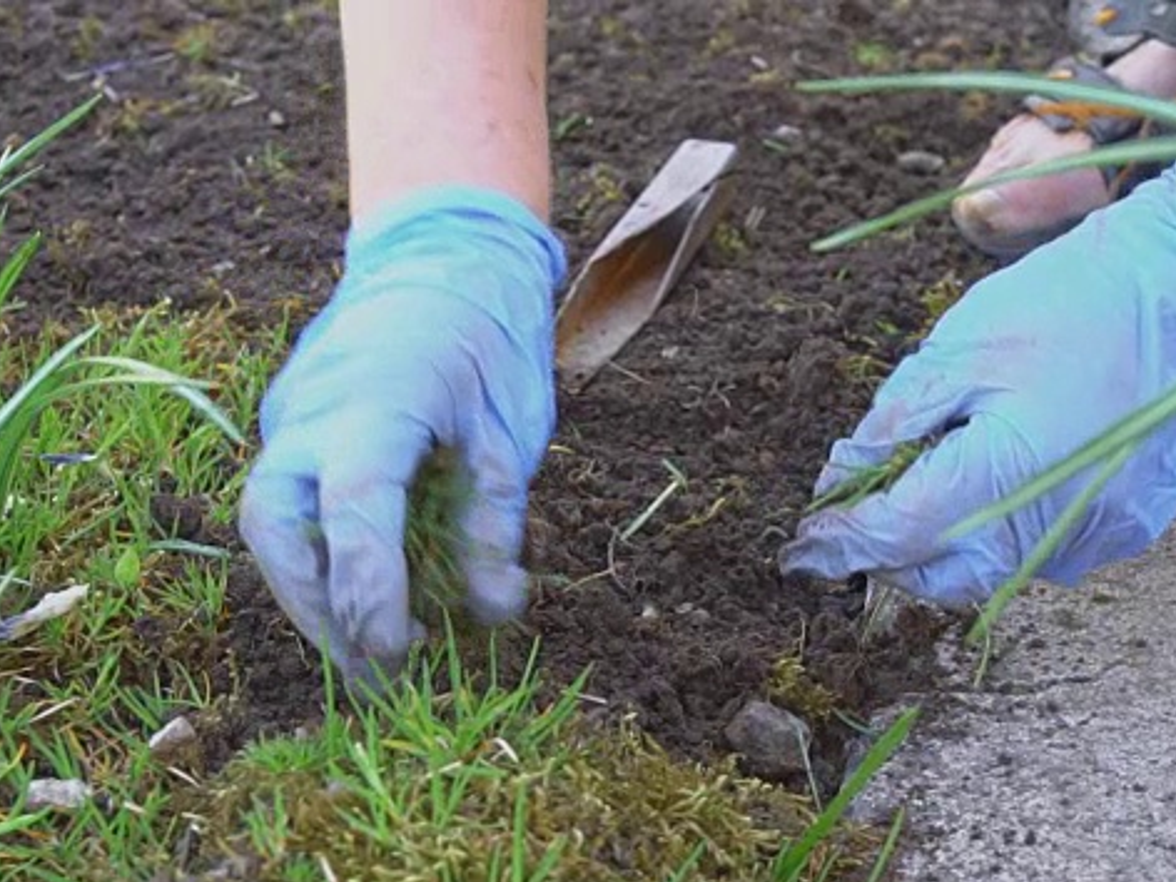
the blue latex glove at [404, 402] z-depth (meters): 1.11
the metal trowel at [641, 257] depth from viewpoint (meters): 1.50
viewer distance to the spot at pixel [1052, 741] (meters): 1.23
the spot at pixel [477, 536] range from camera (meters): 1.12
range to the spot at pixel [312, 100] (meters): 1.66
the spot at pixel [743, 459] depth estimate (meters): 1.35
